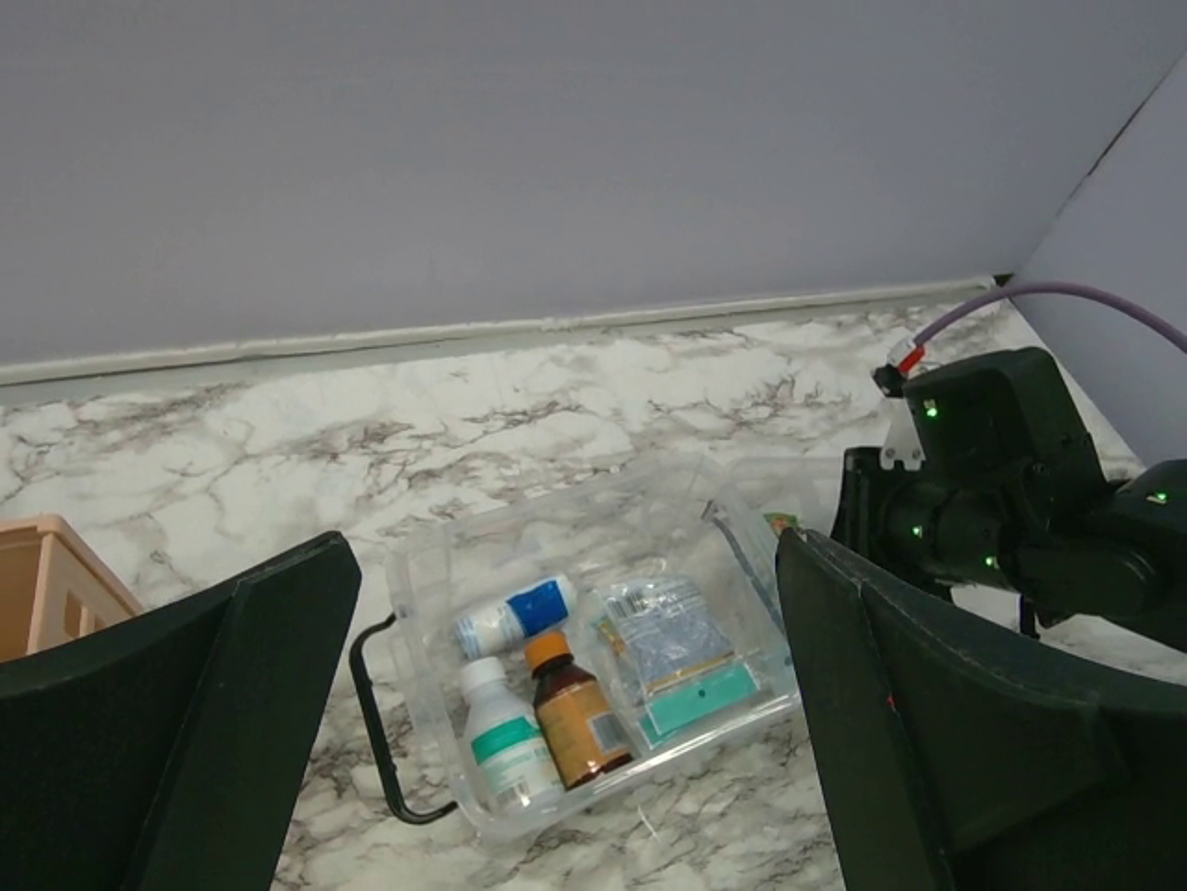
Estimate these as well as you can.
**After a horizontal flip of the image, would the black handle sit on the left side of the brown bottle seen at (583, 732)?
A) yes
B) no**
B) no

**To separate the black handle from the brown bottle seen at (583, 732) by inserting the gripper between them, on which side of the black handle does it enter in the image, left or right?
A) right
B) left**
A) right

